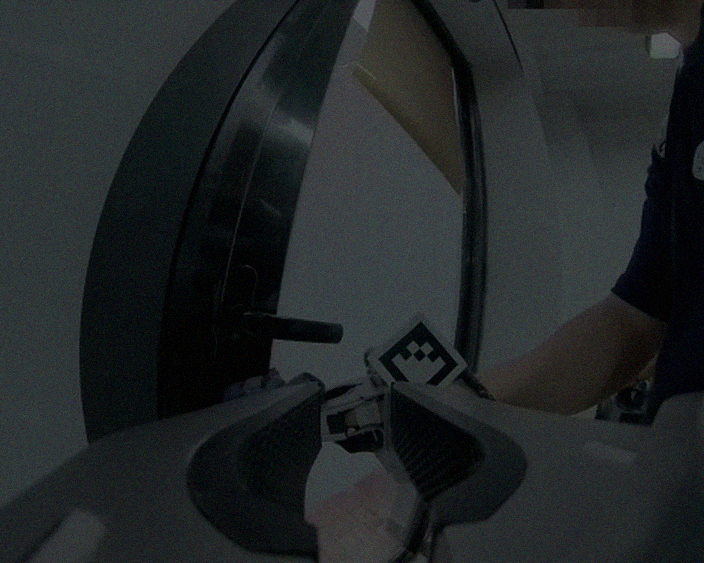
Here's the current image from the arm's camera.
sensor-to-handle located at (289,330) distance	0.217m
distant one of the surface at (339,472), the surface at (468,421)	The surface at (339,472)
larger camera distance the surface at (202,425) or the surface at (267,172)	The surface at (267,172)
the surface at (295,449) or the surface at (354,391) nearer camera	The surface at (295,449)
